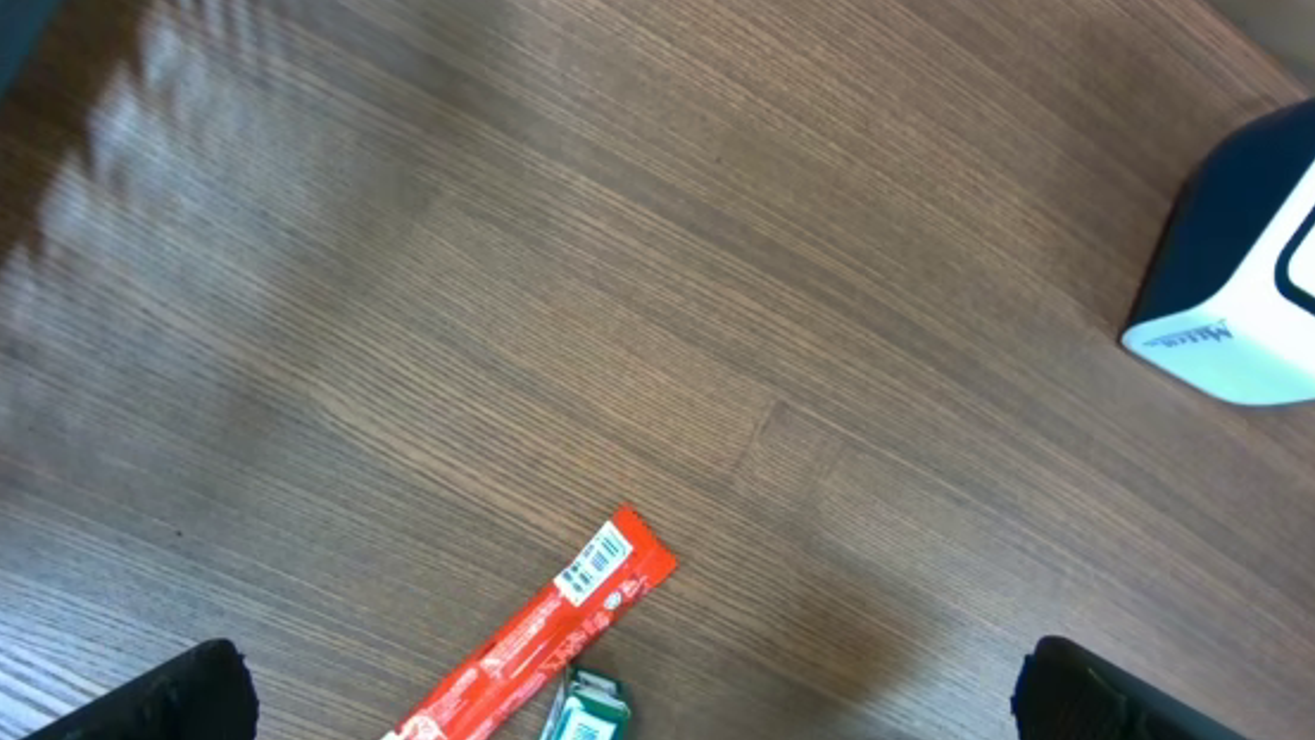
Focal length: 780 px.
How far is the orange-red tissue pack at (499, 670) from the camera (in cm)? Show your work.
Real size ≈ 2.6 cm
Edges: (480, 650), (526, 698)
Size in pixels = √((526 − 480)² + (698 − 650)²) = 66 px
Distance from the camera = focal length × real size ÷ size in pixels = 780 × 2.6 ÷ 66 = 30.7 cm
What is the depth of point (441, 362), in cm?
30.5
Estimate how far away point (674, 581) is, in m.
0.326
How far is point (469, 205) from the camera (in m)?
0.307
